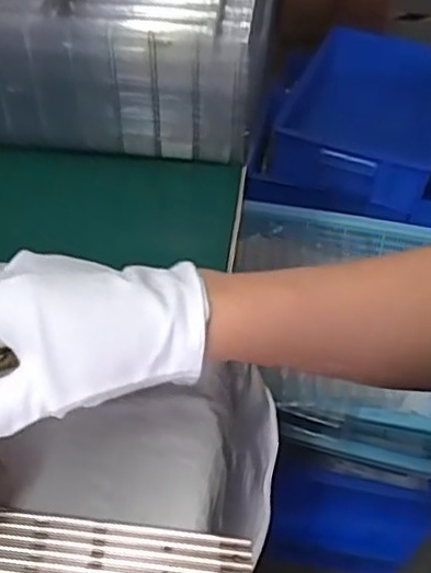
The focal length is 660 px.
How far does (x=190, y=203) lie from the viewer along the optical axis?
55.2 centimetres

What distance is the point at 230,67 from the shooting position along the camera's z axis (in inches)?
17.72

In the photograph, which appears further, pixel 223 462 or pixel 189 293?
pixel 223 462

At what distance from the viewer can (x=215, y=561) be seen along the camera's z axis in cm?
31.0

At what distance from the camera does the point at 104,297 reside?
280mm

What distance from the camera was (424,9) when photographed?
7.402ft

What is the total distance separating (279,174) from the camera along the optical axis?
133.2 centimetres

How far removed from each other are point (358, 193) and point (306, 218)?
0.471 metres

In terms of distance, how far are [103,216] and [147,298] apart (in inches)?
11.53

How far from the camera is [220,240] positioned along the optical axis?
1.930ft

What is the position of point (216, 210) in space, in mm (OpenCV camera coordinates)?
(0, -61, 558)

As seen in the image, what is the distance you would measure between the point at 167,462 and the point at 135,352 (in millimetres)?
95

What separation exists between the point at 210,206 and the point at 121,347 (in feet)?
0.959

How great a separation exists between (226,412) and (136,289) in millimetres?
122

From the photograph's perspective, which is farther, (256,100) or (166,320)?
(256,100)

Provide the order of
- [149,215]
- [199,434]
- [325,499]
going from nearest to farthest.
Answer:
[199,434], [149,215], [325,499]

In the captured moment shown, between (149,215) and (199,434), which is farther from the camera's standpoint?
(149,215)

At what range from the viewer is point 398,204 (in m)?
1.331

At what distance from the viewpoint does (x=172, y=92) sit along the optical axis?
18.55 inches

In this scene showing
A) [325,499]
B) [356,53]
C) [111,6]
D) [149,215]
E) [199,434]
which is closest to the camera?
[199,434]

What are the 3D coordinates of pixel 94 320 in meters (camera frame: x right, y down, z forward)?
(-0.050, 0.014, 0.275)

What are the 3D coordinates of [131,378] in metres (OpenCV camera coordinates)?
(-0.036, 0.039, 0.280)
